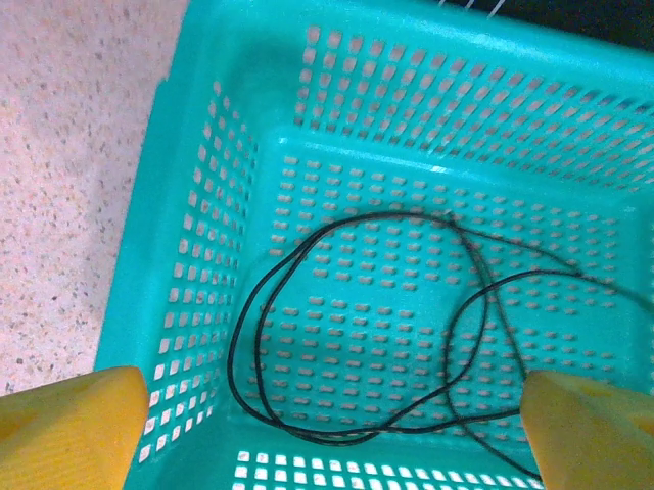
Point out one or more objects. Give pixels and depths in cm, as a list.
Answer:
- basket (204,255): 19.7 cm

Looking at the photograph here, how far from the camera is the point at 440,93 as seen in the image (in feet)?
0.714

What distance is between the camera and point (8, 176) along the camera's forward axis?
244mm

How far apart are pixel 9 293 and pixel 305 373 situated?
0.605 ft

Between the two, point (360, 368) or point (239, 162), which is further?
point (360, 368)

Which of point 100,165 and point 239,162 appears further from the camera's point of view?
point 100,165

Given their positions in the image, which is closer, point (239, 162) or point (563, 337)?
point (239, 162)

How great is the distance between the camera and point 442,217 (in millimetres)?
276

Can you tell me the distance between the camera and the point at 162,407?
6.61 inches

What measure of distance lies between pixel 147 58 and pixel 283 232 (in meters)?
0.151

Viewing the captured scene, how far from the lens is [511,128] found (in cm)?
23.8

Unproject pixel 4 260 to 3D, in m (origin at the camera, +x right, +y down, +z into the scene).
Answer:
(-0.195, 0.010, 0.237)

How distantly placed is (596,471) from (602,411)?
0.010 metres

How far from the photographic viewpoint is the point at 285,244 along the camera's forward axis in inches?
10.17

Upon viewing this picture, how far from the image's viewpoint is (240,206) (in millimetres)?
231

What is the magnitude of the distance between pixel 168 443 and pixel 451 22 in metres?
0.230

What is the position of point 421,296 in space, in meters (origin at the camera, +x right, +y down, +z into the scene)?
(0.063, 0.035, 0.267)

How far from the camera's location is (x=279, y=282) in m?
0.254
